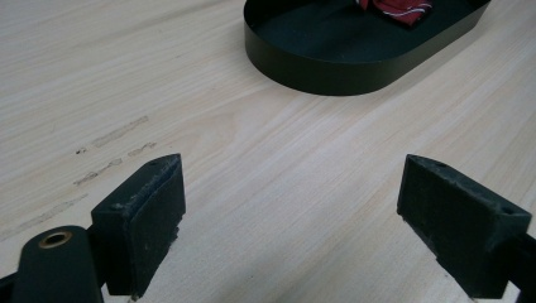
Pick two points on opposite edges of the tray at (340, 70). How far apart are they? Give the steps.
Real size ≈ 18.2 cm
Edge pixels: (245, 47), (441, 47)
Size in the image = 441 − 245 = 196 px
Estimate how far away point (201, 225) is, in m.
0.156
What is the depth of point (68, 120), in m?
0.200
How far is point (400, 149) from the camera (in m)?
0.192
